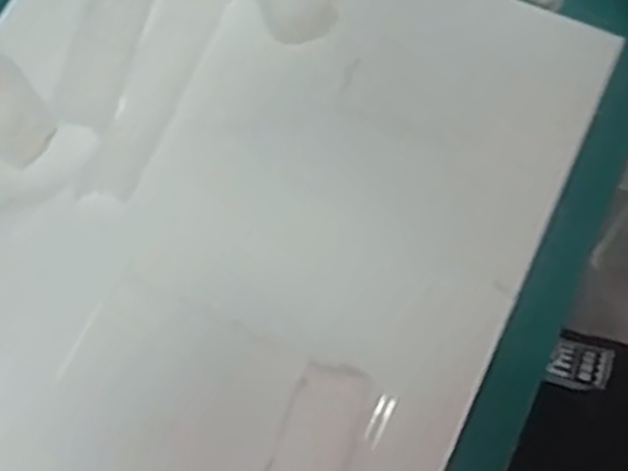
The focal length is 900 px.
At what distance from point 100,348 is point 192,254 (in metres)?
0.060

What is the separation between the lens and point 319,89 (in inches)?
17.54

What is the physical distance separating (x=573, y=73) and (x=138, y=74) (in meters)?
0.216

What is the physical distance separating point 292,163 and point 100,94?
4.00 inches

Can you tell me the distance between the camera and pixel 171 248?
0.427 metres

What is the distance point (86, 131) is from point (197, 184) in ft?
0.205

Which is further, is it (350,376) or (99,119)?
(99,119)

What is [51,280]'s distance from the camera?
424 millimetres

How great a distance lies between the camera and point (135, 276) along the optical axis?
423 millimetres

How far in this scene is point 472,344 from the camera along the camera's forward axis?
0.399m

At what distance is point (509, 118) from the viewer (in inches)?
17.23

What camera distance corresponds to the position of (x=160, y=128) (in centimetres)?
44.0

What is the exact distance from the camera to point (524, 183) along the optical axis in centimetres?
42.7

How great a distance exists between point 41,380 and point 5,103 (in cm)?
13.6

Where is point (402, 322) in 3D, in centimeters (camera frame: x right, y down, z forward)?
(3.9, 3.8, 40.5)

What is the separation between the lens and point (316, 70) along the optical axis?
0.446 metres

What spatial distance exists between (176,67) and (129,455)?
18.6 centimetres

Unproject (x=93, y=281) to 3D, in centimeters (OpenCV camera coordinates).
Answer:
(-10.3, 2.1, 42.3)

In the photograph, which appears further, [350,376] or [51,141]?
[51,141]

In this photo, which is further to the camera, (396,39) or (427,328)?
(396,39)

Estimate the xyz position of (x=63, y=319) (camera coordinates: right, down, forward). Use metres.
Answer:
(-0.117, 0.038, 0.421)
